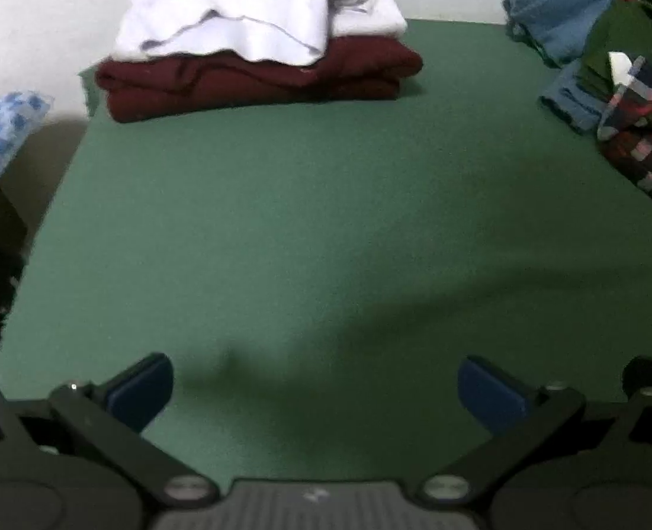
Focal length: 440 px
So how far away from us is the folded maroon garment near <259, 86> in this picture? 0.325 m
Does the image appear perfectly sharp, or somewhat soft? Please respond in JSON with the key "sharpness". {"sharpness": "somewhat soft"}
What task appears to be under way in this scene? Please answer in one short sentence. The task appears to be folding and stacking laundry.
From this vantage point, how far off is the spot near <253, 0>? 0.312 m
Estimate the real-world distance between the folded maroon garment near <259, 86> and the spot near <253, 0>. 0.078 m
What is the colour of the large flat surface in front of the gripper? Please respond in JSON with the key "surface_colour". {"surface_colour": "green"}
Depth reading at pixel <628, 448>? 0.062 m
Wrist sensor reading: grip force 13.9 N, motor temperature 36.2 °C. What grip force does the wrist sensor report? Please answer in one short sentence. The reported grip force is 13.9 N.
